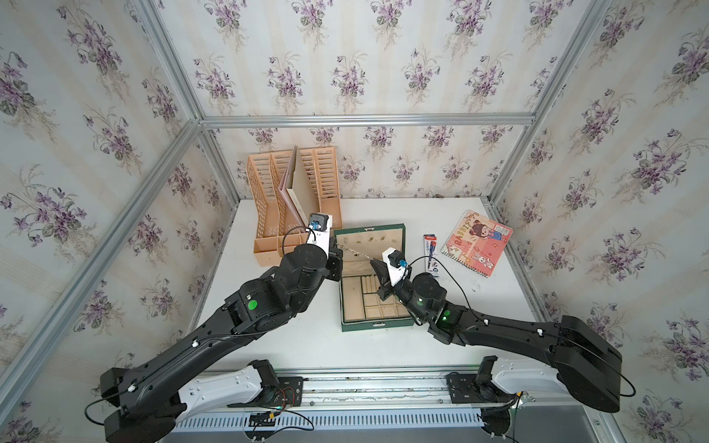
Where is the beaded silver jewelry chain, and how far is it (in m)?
(358, 244), 0.885 m
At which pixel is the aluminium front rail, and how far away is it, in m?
(394, 387), 0.764 m
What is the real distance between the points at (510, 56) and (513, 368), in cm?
88.6
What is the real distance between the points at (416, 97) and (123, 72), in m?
0.835
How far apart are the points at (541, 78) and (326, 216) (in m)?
0.889
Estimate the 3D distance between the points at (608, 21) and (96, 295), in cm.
144.3
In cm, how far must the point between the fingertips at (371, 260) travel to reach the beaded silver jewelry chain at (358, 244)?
14.1
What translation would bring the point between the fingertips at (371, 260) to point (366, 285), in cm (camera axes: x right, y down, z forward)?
-0.9, 10.2, 14.8
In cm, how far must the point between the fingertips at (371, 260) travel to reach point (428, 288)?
20.8
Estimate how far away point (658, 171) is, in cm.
62.5
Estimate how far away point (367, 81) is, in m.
0.904
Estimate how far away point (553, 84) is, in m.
0.871
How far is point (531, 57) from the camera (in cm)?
83.9
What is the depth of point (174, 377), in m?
0.386
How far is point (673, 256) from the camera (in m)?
0.610
